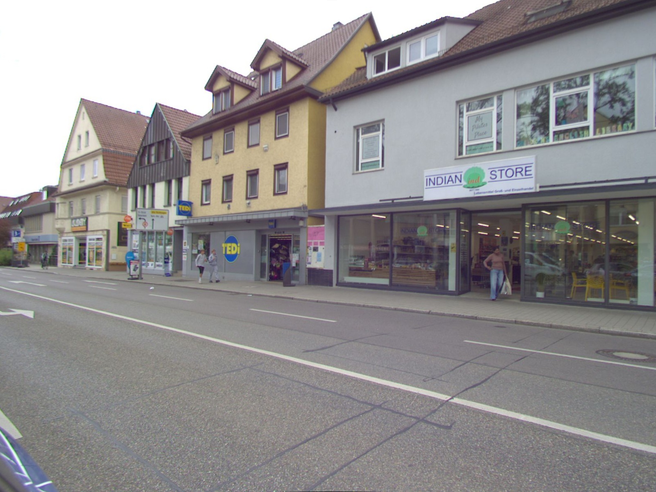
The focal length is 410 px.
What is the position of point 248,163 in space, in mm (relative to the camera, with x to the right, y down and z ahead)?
(-4233, -4259, 21833)

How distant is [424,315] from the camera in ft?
33.7

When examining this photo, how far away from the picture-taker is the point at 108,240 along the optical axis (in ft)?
112

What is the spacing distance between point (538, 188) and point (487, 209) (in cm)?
304

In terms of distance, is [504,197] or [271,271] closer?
[504,197]

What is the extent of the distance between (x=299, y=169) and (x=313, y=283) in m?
5.26

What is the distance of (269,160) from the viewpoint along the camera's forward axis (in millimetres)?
20624

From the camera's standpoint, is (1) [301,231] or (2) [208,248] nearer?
(1) [301,231]

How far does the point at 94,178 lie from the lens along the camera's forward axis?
119 feet

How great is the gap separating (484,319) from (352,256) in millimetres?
8882

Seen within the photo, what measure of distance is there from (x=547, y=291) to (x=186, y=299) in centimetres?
1135

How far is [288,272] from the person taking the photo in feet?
59.5

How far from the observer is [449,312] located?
10420 mm

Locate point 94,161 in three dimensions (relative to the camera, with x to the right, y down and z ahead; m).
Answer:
(-20.66, -7.29, 36.49)

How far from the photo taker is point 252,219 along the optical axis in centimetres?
2025

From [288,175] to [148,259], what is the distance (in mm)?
15389

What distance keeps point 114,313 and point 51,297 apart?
577 cm

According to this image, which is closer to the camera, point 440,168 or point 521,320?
point 521,320

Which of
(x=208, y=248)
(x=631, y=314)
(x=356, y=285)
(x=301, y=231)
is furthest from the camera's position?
(x=208, y=248)

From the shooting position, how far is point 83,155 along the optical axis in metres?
38.2

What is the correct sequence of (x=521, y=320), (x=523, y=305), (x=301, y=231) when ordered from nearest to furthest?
1. (x=521, y=320)
2. (x=523, y=305)
3. (x=301, y=231)

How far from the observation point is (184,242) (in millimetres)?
25820

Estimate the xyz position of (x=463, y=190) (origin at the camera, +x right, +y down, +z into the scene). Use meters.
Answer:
(4.23, -1.69, 12.69)
